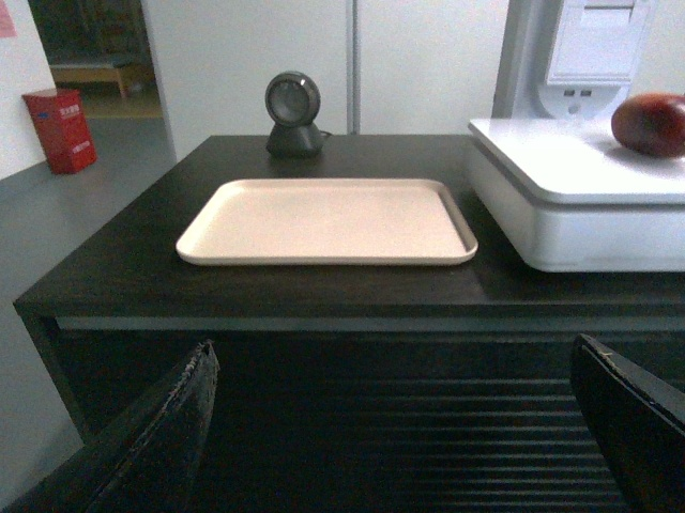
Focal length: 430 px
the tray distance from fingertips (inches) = 15.9
